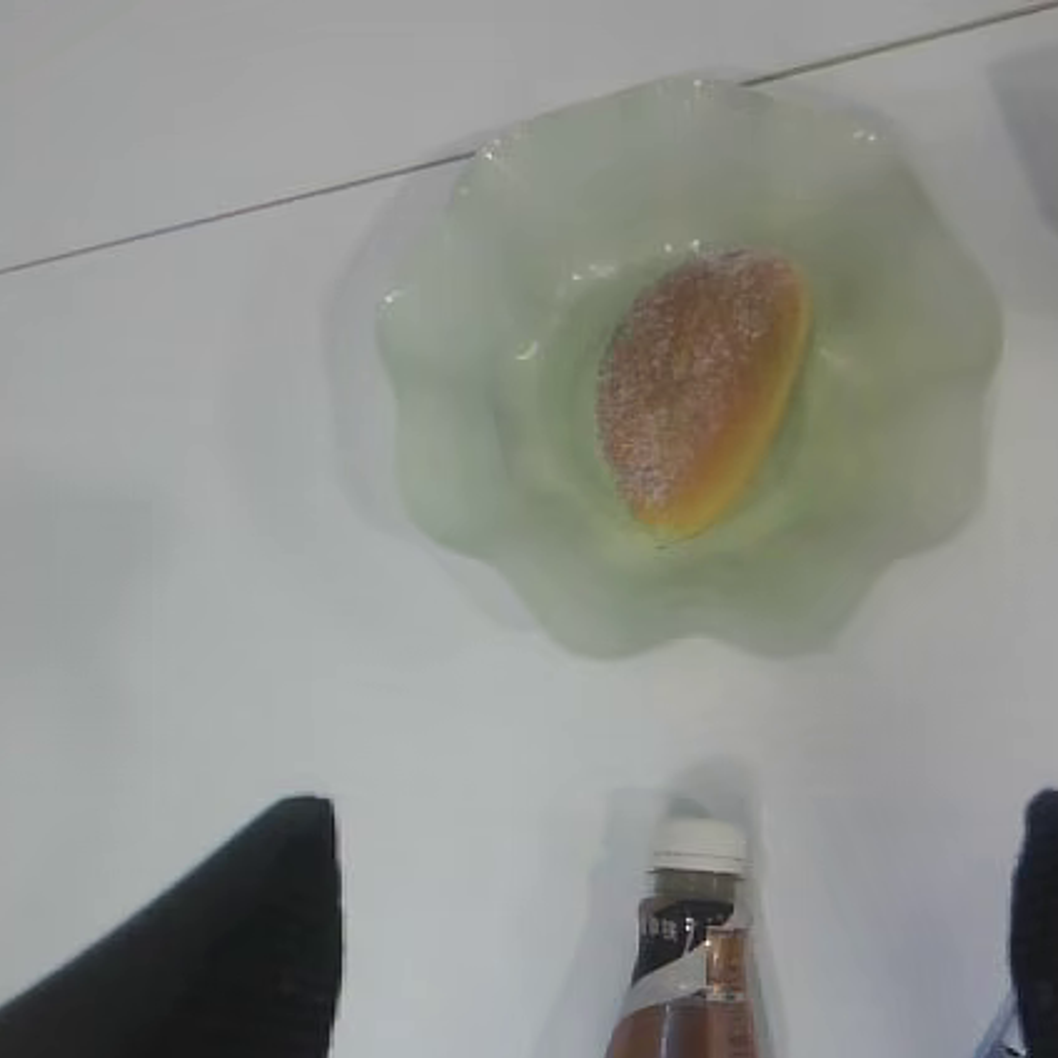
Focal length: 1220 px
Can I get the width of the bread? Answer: In reality, the bread is 6.8 centimeters wide.
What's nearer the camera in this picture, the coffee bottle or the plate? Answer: Between the plate and the coffee bottle, the nearer to the camera turns out to be the coffee bottle.
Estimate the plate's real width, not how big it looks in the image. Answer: The estimated width of the plate is 21.6 centimeters.
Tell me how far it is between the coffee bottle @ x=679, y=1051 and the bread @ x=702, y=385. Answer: The 3D distance between the coffee bottle and the bread comes to 21.3 centimeters.
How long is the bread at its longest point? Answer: Measured along its longest side, the bread is about 10.3 centimeters.
